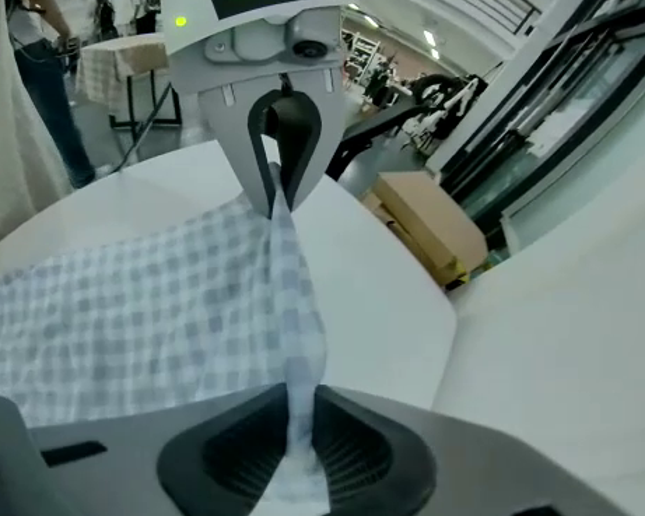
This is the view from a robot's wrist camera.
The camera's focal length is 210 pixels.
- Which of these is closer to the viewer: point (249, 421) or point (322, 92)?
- Point (249, 421).
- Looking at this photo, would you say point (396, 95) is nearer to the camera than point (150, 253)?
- No.
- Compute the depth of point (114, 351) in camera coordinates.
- 13.3 centimetres.
